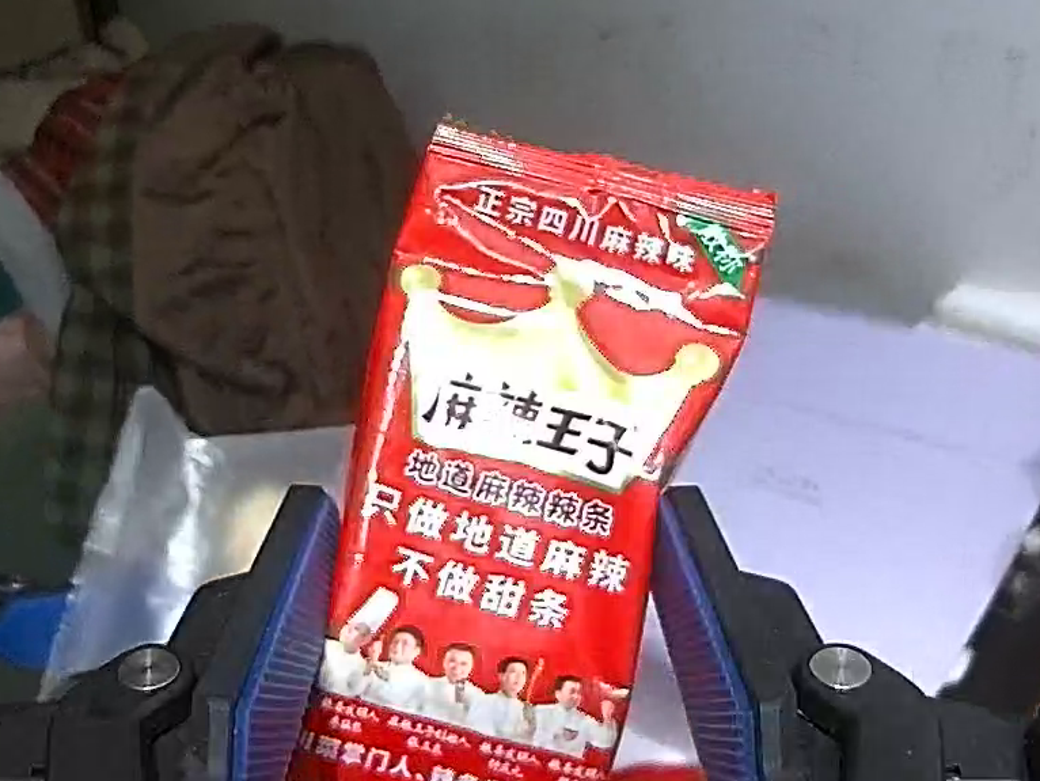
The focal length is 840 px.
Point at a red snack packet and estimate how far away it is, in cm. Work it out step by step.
Position in the image: (568, 303)
Edges: (347, 497), (647, 585)
Apparent size = sqrt((647 - 347)^2 + (585 - 497)^2) = 313 px
Physical size ≈ 4.4 cm
Depth = focal length * physical size / apparent size = 840 * 4.4 / 313 = 11.8 cm
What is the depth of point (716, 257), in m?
0.13
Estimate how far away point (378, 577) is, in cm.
11.0
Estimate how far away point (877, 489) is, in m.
0.34
